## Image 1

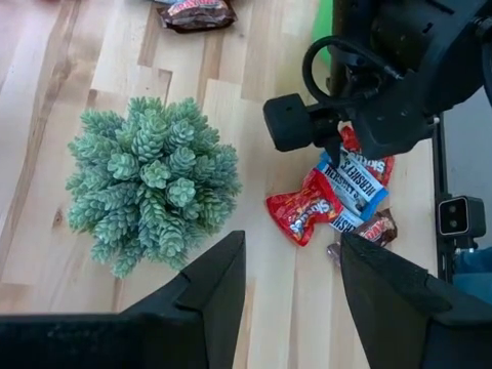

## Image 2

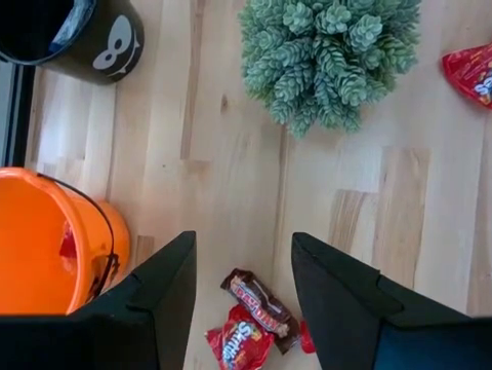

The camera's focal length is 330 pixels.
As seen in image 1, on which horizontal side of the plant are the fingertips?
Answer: right
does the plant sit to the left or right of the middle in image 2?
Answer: right
